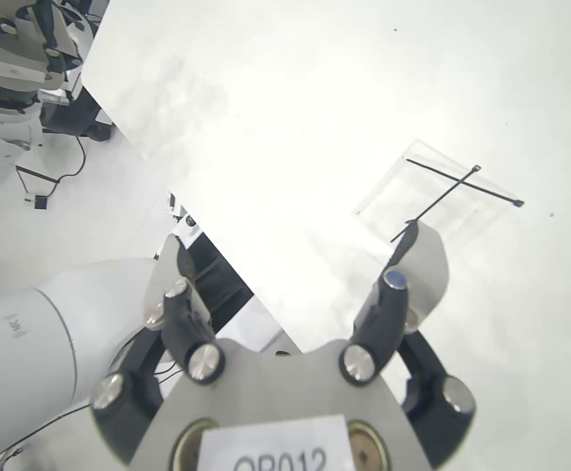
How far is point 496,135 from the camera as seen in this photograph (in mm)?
197

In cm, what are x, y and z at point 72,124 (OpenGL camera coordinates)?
(-129.1, 55.5, -112.8)

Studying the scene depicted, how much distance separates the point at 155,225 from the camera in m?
1.198

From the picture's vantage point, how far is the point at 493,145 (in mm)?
198

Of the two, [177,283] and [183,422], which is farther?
[177,283]

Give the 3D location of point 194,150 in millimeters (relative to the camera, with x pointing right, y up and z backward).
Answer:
(-183, 124, -348)

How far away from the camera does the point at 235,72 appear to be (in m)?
0.311

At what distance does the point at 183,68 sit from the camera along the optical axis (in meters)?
0.349

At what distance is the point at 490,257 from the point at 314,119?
25.3cm

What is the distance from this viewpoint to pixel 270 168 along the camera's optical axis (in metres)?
0.294

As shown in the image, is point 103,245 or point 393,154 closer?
point 393,154

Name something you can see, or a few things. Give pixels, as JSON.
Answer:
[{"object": "clear plastic sheet", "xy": [393, 196]}]

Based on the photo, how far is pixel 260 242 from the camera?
0.970 ft

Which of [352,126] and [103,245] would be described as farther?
[103,245]

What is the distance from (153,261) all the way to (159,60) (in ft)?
1.370

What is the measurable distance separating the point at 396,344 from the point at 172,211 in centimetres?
129.1

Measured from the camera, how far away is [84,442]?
146.2cm

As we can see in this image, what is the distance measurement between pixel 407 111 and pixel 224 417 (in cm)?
28.6
